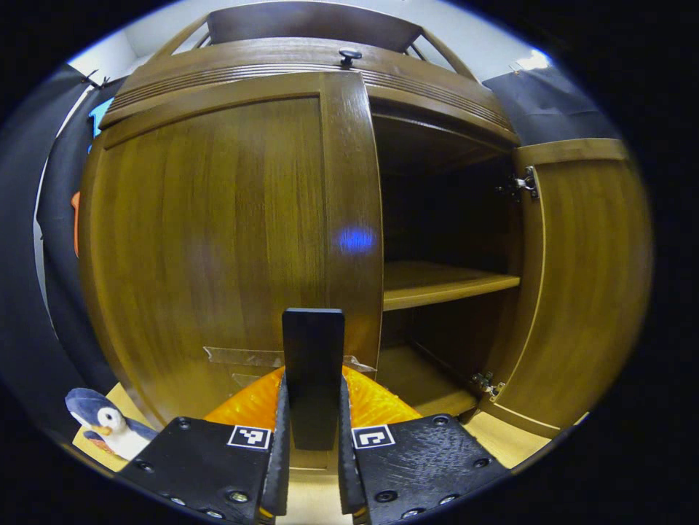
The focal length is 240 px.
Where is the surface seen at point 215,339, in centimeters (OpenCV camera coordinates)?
(-9.5, 6.4, 13.9)

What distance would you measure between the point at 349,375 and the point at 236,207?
0.14 meters

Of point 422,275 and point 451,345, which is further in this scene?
point 451,345

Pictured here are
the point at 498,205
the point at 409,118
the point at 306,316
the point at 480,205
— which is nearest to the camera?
the point at 306,316

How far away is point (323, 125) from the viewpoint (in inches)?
5.14

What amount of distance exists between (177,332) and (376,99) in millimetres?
299

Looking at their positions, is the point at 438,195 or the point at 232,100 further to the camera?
the point at 438,195

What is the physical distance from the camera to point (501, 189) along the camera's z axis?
28.6cm

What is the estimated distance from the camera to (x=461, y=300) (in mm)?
414

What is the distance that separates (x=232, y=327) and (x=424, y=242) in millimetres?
469

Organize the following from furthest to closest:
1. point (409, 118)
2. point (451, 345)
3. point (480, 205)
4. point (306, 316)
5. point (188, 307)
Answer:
point (451, 345) > point (480, 205) > point (409, 118) > point (188, 307) > point (306, 316)

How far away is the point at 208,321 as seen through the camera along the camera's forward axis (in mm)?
137

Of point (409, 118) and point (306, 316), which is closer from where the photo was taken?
point (306, 316)

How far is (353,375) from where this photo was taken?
0.12m

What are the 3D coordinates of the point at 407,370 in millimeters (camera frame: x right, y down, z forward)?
(142, 279, 477)

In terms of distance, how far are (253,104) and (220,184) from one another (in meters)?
0.07

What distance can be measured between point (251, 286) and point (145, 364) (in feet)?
0.48

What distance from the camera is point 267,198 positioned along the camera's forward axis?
13.2 cm

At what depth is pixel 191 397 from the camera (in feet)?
0.46

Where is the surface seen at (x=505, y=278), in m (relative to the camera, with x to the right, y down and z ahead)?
(0.221, 0.023, 0.274)

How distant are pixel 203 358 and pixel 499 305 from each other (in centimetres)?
39.3

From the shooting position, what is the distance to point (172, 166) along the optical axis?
0.12 m

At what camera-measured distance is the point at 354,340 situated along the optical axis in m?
0.14
